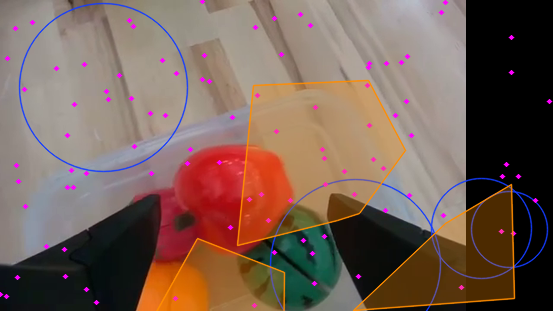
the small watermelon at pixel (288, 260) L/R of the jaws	Right
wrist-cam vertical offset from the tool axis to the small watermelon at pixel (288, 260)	Down 46 mm
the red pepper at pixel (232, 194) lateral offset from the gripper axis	Left 7 mm
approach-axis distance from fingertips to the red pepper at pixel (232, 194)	21 mm
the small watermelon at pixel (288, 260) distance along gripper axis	22 mm
